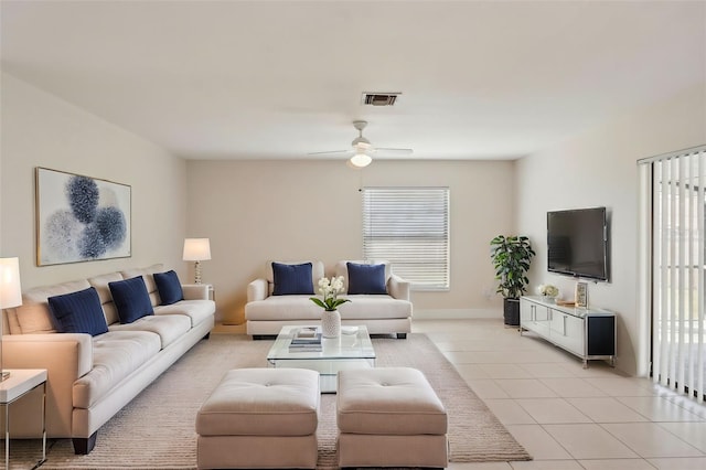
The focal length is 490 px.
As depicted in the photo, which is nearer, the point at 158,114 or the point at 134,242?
the point at 158,114

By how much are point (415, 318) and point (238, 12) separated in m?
5.75

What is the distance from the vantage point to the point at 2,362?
290 centimetres

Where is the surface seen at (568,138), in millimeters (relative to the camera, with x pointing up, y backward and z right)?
(1122, -5676, 2508)

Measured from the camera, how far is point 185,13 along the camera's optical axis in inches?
97.0

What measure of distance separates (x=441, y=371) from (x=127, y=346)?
275 centimetres

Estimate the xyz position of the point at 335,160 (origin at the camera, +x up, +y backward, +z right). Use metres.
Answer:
(1.13, -7.38, -0.26)

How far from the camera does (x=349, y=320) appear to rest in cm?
589

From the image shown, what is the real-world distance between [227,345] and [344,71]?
3.64 meters

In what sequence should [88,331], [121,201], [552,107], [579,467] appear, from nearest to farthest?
[579,467] → [88,331] → [552,107] → [121,201]

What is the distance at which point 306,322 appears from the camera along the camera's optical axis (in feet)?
19.1

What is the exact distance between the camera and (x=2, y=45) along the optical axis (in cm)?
288

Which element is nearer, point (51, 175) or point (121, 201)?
point (51, 175)

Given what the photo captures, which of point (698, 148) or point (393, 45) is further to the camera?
point (698, 148)

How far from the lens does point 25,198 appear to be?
3.61 meters

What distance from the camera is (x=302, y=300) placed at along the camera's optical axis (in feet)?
19.6

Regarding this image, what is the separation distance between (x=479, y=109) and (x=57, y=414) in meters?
3.89

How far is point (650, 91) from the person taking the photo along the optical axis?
3.79 metres

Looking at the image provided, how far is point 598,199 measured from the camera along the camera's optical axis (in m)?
5.07

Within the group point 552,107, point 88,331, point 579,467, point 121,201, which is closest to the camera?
point 579,467

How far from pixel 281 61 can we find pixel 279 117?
59.6 inches

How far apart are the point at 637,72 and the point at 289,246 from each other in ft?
16.9

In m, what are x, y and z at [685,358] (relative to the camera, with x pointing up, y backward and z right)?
(-1.00, -3.95, 2.69)
